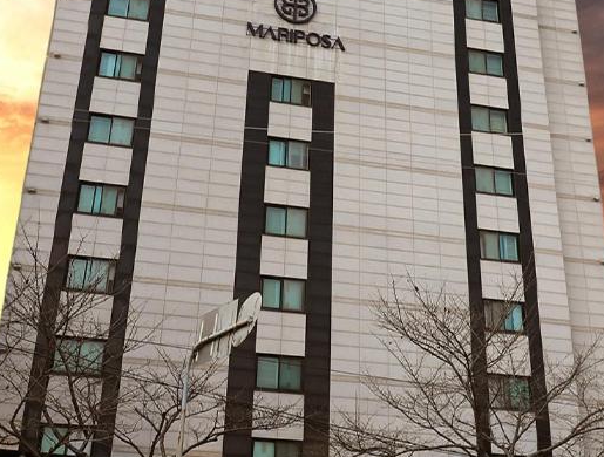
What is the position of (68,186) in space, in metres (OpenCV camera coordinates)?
(-11.14, -1.99, 38.02)

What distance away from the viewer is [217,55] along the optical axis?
42.9m

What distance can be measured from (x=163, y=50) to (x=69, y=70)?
16.4ft

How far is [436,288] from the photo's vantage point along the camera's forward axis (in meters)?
40.2

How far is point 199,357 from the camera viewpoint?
1656cm

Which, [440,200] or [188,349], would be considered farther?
[440,200]

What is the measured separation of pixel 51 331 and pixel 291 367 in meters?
16.0

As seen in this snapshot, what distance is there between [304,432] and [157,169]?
14.4 meters

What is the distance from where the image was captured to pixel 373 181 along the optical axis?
138 ft

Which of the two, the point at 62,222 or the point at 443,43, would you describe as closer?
the point at 62,222

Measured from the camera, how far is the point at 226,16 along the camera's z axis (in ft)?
145

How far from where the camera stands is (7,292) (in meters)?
34.5

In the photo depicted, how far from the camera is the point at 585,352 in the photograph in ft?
136

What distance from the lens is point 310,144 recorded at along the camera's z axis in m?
42.1

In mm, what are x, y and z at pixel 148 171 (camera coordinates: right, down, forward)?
(-7542, -2797, 39185)

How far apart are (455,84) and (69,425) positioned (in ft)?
106

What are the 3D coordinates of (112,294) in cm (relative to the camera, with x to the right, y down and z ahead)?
(-857, 298, 3601)

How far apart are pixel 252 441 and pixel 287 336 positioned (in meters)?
5.11

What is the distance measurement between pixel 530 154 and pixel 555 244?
5.46 metres

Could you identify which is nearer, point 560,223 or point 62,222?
point 62,222

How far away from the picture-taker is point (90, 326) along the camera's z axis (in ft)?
115
